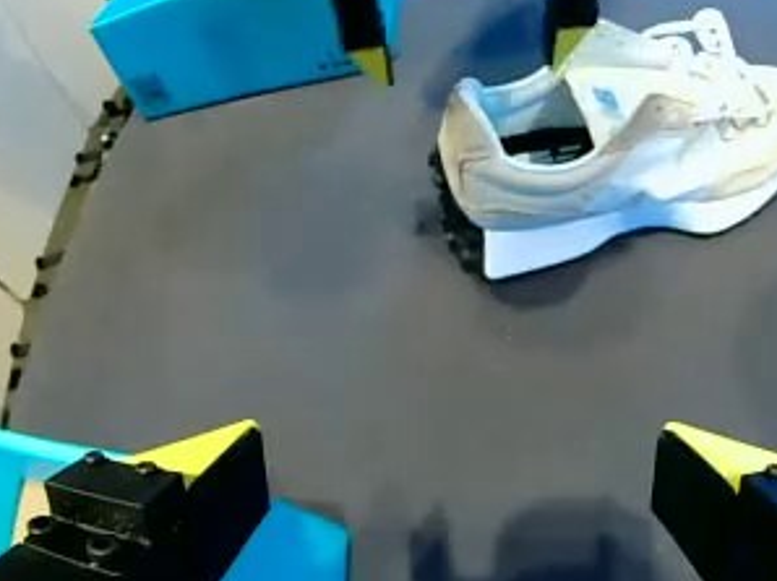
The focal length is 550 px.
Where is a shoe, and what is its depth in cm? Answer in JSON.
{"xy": [658, 131], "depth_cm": 29.5}
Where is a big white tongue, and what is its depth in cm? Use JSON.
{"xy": [616, 66], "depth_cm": 32.7}
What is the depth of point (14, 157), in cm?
136.8
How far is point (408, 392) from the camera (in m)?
0.321
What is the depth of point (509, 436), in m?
0.295
